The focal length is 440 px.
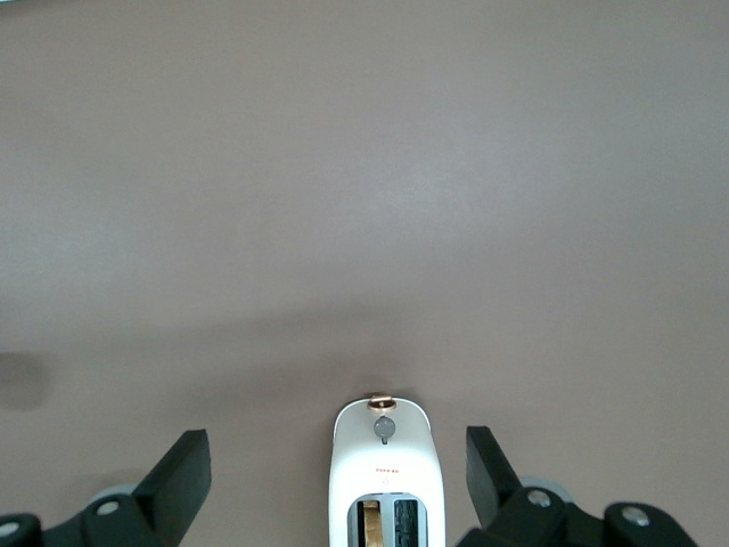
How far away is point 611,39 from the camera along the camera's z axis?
0.59 meters

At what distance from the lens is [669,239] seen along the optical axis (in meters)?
0.61

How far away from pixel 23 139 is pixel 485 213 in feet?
2.16

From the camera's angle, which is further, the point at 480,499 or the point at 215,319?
the point at 215,319

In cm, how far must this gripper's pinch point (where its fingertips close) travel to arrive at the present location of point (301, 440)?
52.6

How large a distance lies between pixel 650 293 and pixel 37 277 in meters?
0.88

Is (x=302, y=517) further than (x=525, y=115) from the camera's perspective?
Yes

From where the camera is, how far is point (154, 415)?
65.0 centimetres

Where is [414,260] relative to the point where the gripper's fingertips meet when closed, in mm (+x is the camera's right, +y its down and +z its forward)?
(76, -81, 456)

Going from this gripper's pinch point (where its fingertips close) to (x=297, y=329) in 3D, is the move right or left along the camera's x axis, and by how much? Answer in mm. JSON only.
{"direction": "left", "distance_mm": 89}

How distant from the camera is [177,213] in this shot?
0.62 metres

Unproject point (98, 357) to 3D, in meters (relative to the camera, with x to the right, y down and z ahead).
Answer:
(-0.396, 0.121, 0.643)

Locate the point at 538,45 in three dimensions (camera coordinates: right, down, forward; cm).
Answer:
(23.0, -31.0, 58.9)

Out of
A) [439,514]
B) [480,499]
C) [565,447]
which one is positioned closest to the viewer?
[480,499]

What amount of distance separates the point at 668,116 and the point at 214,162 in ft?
2.05

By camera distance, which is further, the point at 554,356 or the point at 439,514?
the point at 554,356

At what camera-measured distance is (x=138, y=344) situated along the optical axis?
64.0 cm

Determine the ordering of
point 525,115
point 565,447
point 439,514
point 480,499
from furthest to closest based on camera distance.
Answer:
point 565,447, point 525,115, point 439,514, point 480,499

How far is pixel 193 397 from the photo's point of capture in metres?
0.65

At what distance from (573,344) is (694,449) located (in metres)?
0.24

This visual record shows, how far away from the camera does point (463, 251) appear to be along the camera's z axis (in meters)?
0.62

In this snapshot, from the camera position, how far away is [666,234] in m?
0.61

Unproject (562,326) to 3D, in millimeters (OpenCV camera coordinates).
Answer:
(277, 73, 624)

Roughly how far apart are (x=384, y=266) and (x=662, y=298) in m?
0.40

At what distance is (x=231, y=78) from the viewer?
0.60 meters

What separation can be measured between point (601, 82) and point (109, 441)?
2.861 feet

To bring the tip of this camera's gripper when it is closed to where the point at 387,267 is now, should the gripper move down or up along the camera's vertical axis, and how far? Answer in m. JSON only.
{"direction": "up", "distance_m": 0.071}
